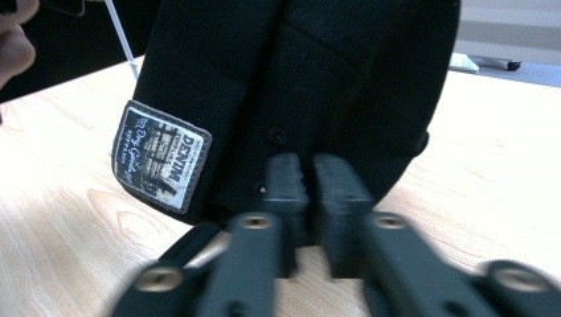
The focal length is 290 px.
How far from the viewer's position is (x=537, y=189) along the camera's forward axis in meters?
0.244

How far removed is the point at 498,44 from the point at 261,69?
1.494 m

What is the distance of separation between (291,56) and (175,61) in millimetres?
43

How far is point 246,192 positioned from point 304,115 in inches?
1.62

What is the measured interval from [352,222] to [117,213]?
9.78 inches

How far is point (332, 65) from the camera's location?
9.7 centimetres

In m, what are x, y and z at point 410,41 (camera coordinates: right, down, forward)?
(0.055, -0.049, 0.121)

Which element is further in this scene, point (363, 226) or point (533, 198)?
point (533, 198)

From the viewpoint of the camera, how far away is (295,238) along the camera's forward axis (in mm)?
78

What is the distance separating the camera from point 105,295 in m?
0.198

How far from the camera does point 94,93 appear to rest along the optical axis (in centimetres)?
48.6

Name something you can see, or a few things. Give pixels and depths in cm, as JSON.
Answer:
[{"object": "sewn label", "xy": [162, 157], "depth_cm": 11.6}]

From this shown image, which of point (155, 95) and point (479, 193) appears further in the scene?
point (479, 193)

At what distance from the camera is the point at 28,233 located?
0.812 ft

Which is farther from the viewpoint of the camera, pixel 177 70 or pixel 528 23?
pixel 528 23

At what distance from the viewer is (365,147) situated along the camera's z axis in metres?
0.148

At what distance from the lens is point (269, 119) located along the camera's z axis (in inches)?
4.50

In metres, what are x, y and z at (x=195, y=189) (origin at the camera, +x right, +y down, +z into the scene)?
(-0.034, 0.013, 0.116)
